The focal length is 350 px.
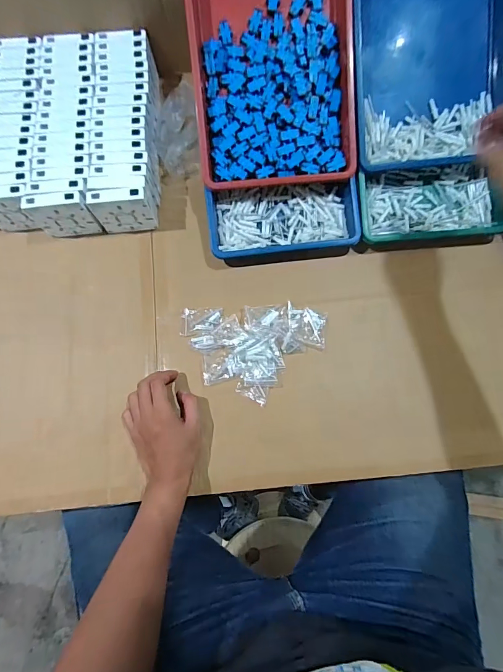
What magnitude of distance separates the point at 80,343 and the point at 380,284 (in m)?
0.499

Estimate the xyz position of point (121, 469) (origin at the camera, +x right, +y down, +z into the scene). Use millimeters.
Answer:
(-189, 193, 507)

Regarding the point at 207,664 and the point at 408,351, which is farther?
the point at 408,351

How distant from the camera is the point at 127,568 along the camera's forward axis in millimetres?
352

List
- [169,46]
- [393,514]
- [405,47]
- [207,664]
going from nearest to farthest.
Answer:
1. [207,664]
2. [393,514]
3. [405,47]
4. [169,46]

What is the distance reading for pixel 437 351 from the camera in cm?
54.0

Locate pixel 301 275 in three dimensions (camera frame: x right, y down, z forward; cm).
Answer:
(8.4, -10.1, 58.2)

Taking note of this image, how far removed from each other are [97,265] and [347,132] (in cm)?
46.0

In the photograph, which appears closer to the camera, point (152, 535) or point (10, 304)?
point (152, 535)

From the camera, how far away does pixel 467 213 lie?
0.581m

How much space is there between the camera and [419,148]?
0.558 metres

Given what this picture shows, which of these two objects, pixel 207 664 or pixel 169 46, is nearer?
pixel 207 664

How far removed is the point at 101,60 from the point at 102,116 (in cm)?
11.0

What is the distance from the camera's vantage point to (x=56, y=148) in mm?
547

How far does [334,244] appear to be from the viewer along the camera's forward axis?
570mm

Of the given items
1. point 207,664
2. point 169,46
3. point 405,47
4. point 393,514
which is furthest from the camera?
point 169,46

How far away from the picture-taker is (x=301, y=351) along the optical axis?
54.0 centimetres

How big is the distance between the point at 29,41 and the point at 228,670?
3.143 ft

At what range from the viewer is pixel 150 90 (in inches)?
22.82

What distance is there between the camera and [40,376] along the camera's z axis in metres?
0.556

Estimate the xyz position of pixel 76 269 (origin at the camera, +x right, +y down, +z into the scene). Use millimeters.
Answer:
(-302, -115, 602)

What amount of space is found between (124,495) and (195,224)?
1.444 feet

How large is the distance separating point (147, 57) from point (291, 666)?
2.795 feet
